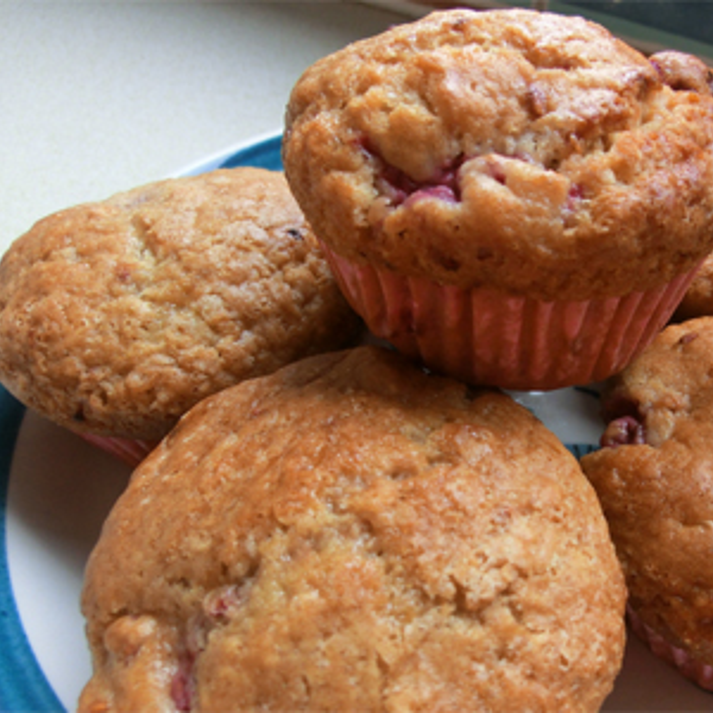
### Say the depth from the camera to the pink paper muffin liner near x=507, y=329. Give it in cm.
19.9 centimetres.

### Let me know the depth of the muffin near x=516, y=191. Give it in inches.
7.0 inches.

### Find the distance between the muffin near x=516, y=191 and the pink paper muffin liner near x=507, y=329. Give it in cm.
2.9 centimetres.

